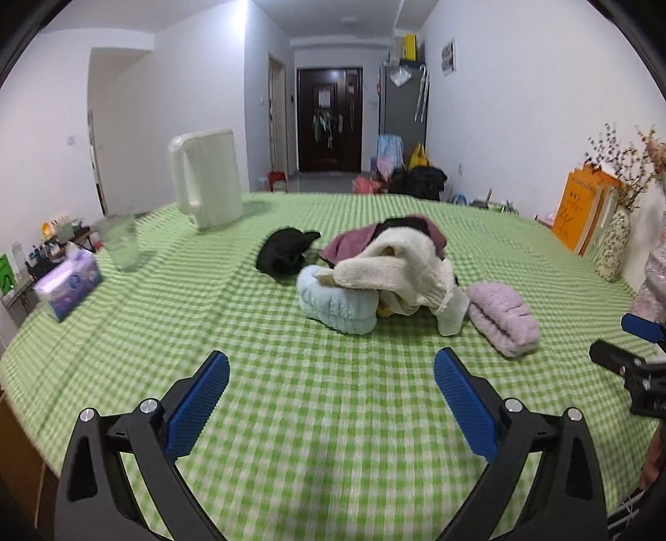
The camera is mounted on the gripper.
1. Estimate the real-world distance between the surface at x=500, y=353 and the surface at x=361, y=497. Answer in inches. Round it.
about 8 in
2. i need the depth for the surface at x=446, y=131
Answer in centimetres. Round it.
about 188 cm
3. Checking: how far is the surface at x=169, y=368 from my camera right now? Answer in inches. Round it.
about 8 in
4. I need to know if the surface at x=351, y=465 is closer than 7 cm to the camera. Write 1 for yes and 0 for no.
0
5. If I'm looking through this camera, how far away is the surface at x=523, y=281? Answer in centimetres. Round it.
about 35 cm
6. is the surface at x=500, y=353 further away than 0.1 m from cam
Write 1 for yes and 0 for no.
1
